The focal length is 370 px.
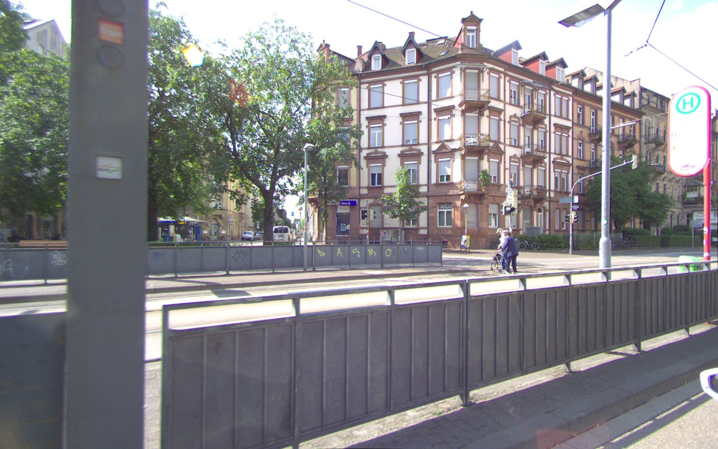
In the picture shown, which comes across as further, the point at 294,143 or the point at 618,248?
the point at 618,248

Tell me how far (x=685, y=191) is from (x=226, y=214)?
7203cm

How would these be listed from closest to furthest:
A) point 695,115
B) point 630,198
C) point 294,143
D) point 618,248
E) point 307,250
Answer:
point 695,115
point 307,250
point 294,143
point 618,248
point 630,198

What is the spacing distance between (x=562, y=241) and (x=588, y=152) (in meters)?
16.0

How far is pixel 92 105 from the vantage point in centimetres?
164

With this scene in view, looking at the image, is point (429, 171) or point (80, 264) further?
point (429, 171)

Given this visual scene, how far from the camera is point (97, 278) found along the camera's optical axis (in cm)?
949

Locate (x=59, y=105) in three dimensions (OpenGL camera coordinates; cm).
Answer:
(-130, 50, -158)

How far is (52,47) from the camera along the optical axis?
4.93 feet

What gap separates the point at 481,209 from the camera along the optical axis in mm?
31547

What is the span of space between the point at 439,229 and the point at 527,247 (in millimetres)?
7259

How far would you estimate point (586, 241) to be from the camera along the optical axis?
32.3 m

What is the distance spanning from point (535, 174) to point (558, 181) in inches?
141

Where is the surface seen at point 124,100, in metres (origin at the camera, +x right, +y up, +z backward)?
(-1.09, 0.56, -1.70)

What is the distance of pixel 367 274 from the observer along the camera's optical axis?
11.6 m

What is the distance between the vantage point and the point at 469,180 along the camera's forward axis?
3165 centimetres

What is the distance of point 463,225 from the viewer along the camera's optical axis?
28.2m

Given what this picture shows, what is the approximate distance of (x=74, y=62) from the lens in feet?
5.33

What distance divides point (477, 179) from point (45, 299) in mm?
29082

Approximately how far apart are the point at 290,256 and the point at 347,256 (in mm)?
2158

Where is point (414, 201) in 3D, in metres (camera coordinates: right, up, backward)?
(4.32, 2.02, -30.09)

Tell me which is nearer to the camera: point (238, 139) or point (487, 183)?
point (238, 139)

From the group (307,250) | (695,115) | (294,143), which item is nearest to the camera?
(695,115)
